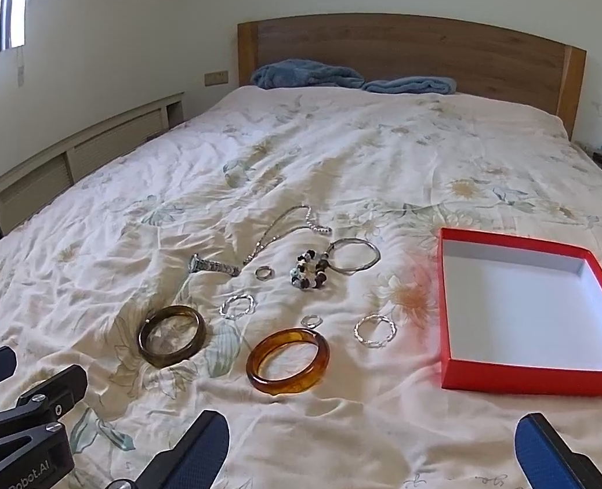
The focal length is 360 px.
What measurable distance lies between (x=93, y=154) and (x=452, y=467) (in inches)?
75.60

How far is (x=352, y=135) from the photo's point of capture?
0.95 meters

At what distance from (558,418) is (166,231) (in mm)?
537

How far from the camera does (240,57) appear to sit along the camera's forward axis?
187.8 cm

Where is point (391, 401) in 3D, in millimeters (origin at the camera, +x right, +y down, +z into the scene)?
(70, 124, 259)

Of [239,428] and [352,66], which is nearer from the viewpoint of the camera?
[239,428]

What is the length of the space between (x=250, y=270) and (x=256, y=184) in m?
0.26

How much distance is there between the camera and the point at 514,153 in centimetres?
88.7

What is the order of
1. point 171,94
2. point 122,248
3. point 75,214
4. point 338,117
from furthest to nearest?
1. point 171,94
2. point 338,117
3. point 75,214
4. point 122,248

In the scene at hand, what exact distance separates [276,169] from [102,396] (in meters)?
0.56

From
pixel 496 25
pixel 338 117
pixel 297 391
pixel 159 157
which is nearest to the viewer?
pixel 297 391

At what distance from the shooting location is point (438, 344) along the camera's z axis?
0.995 ft

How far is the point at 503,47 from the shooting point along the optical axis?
1.42 metres

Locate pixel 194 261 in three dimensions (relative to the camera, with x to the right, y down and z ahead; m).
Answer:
(-0.135, 0.017, 0.442)

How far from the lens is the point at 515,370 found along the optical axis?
8.97 inches

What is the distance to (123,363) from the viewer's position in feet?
1.02

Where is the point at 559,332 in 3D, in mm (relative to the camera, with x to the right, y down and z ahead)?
(265, 82, 291)

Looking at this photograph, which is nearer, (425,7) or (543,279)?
(543,279)

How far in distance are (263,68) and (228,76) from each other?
0.61 m

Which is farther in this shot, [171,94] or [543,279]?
[171,94]

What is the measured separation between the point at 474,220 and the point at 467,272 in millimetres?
143

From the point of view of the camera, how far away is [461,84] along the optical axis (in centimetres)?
158.3

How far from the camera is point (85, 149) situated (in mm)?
1516
